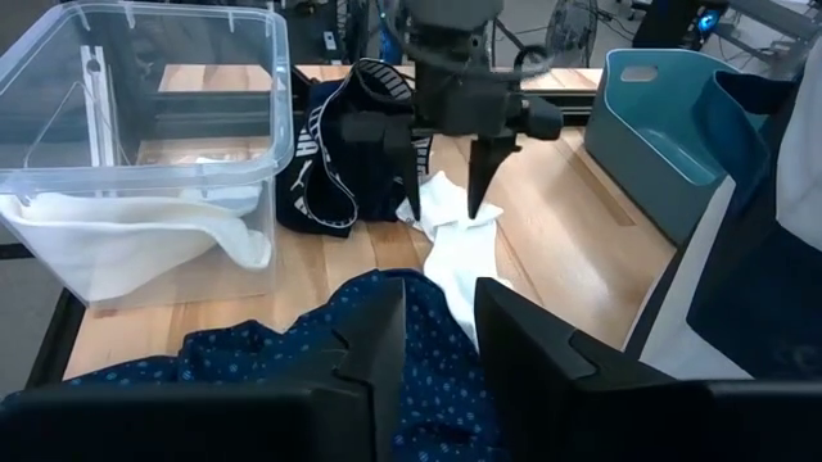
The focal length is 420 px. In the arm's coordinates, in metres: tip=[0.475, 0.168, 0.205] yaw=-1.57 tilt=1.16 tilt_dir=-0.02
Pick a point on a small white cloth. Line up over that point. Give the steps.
Small white cloth: at (452, 231)
Going straight down, the gripper lands: below the picture
Gap right in the picture ≈ 0.044 m
Gap up in the picture ≈ 0.238 m
Picture right, in the arm's axes = (cos(yaw), sin(yaw)) = (cos(-1.57), sin(-1.57)) = (0.001, -1.000)
Picture up, in the arm's axes = (-sin(yaw), cos(yaw)) = (1.000, 0.001)
Move = gap right × picture right + gap up × picture up = 0.044 × (0.001, -1.000) + 0.238 × (1.000, 0.001) = (0.238, -0.044) m
New position = tip + move = (0.475, 0.168) + (0.238, -0.044) = (0.713, 0.124) m
Distance to move = √(0.238² + (-0.044)²) = 0.242 m
Lined up to begin with (within 0.02 m)? 0.242 ≥ 0.02, so no
